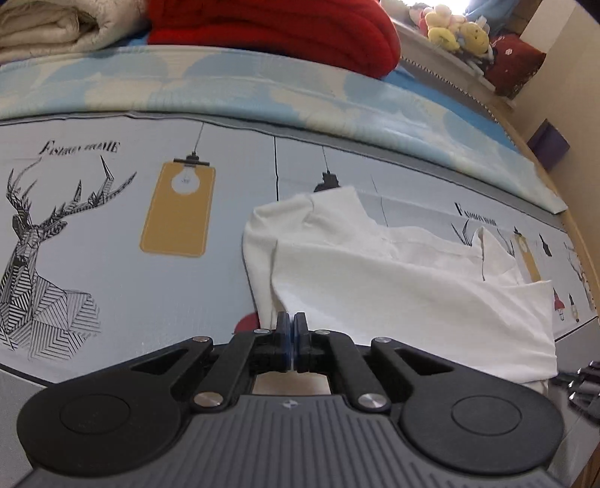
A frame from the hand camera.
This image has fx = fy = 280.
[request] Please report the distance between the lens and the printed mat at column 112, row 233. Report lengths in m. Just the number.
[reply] 0.212
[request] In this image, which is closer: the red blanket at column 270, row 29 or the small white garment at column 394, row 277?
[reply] small white garment
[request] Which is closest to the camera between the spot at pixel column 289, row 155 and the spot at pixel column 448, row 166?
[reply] spot at pixel column 289, row 155
